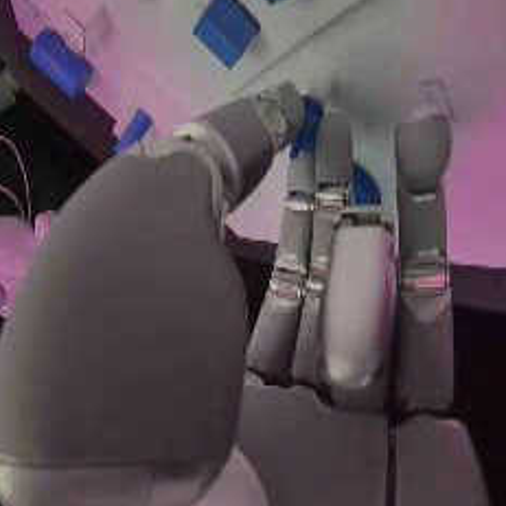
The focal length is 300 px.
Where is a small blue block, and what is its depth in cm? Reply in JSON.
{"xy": [226, 29], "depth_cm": 10.9}
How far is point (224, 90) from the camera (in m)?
0.171
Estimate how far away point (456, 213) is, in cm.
13.6
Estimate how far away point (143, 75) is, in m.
0.220
